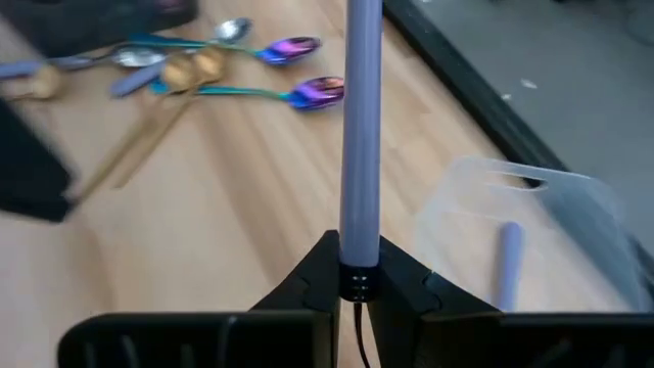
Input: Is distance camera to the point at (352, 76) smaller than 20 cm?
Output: yes
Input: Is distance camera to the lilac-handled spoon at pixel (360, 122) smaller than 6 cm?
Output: no
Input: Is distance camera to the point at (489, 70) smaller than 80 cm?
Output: no
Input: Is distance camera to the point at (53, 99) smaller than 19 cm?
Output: no
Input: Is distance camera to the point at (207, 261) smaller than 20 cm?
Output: no
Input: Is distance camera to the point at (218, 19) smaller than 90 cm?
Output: yes
